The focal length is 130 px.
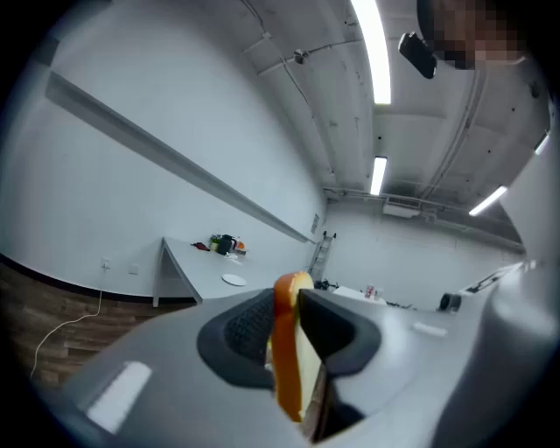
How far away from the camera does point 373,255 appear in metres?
3.208

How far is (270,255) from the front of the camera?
2.389 metres

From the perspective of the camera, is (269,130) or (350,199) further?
(350,199)

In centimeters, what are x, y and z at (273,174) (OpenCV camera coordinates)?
(-11.9, -72.2, 185.6)

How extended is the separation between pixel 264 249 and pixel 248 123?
187.2 cm

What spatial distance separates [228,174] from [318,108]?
5.891 feet

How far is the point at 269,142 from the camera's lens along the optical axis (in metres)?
1.654

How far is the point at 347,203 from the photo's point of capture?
153.73 inches

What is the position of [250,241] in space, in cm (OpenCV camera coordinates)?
(-46.1, 25.8, 193.0)

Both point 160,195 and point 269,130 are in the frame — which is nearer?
point 160,195

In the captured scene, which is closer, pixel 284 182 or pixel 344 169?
pixel 284 182

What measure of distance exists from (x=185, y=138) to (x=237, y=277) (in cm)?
120.6

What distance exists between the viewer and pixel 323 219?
4.015 metres

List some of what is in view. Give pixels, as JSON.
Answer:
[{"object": "bread", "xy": [288, 360]}]

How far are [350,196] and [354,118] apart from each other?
88.40 inches

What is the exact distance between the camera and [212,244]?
53.94 inches

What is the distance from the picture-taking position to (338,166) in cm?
283.9

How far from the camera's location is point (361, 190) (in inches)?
128.88
